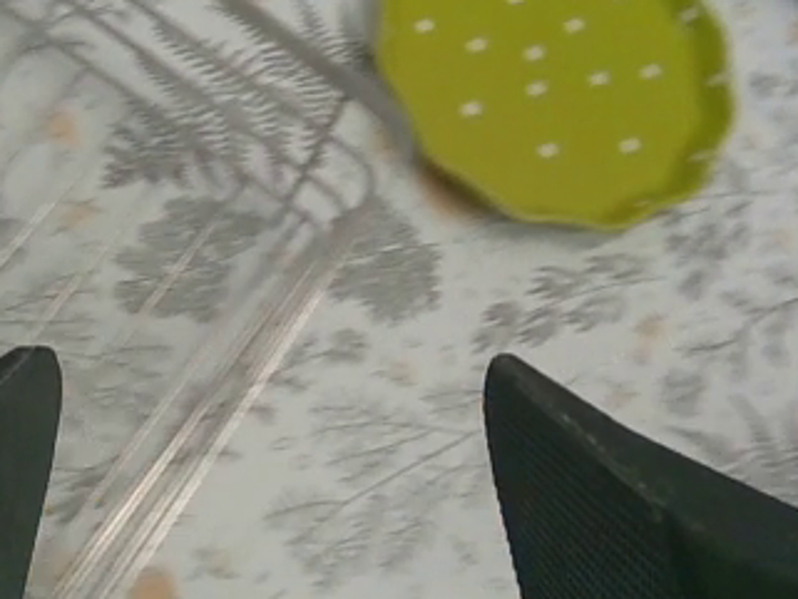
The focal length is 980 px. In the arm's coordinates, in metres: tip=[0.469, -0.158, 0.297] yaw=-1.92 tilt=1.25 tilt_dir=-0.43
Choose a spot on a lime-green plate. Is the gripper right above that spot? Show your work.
Lime-green plate: at (550, 50)
Going straight down, the gripper lands at: (123, 531)
Offset right in the picture ≈ 0.202 m
Offset up in the picture ≈ 0.242 m
Picture right, in the arm's axes = (cos(yaw), sin(yaw)) = (cos(-1.92), sin(-1.92)) = (-0.342, -0.940)
Picture up, in the arm's axes = (-sin(yaw), cos(yaw)) = (0.940, -0.342)
Move = offset right · picture right + offset up · picture up = 0.202 · (-0.342, -0.940) + 0.242 · (0.940, -0.342) = (0.158, -0.273) m
Target = tip + move = (0.469, -0.158) + (0.158, -0.273) = (0.627, -0.431) m
Length of the move = √(0.158² + (-0.273)²) = 0.315 m
Lined up (within 0.02 m)? 0.315 ≥ 0.02, so no
